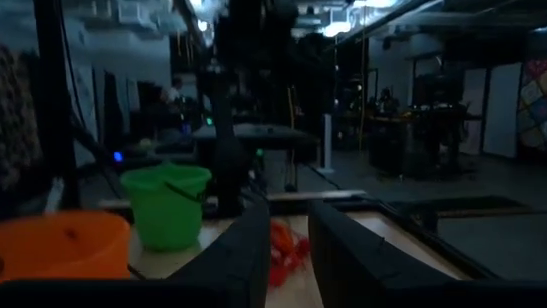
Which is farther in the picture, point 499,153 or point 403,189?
point 499,153

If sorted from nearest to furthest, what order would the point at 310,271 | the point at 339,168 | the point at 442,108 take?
the point at 310,271
the point at 442,108
the point at 339,168

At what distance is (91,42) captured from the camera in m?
5.348

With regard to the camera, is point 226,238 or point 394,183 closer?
point 226,238

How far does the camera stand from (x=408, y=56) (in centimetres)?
569.3

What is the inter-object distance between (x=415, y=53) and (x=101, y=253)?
6.264 meters

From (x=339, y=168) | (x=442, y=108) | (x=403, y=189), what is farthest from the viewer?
(x=339, y=168)

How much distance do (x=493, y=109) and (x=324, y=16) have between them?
3323mm

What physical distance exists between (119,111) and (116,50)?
3.409 feet

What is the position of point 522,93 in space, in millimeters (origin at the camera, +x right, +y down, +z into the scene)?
(4226, -1027, 5636)

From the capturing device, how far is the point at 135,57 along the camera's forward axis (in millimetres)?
5482

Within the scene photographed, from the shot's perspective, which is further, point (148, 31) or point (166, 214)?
point (148, 31)

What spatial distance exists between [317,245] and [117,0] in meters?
5.888

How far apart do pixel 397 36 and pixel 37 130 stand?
18.178 ft

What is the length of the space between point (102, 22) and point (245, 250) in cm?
641.6

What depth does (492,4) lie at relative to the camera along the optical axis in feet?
17.664

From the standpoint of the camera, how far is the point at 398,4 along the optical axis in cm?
501.6

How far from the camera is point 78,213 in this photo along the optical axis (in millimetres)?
392

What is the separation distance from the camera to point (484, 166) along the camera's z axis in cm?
540.8

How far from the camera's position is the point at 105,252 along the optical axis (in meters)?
0.291

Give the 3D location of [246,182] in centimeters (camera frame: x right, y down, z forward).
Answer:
(-6.7, 7.0, 79.3)

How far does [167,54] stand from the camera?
5.526 meters

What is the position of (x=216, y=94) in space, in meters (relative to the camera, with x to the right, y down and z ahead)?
(-0.143, -0.148, 0.806)
